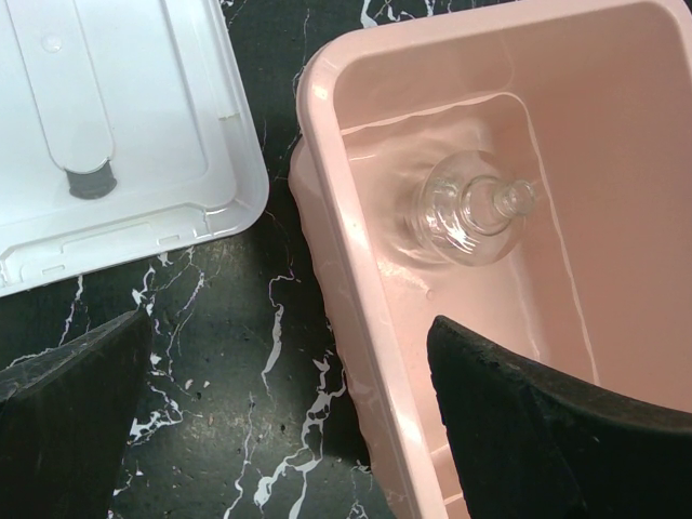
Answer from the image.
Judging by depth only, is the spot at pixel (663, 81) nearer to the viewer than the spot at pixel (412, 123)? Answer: yes
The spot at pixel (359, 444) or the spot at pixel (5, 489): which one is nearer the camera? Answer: Pretty sure it's the spot at pixel (5, 489).
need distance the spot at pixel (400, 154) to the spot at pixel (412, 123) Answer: Close to 3.0 cm.
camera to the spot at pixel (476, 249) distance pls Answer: Depth: 31.6 cm.
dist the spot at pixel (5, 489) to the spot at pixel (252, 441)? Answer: I'd say 26.0 cm.
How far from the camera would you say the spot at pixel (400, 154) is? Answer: 35.6 cm.
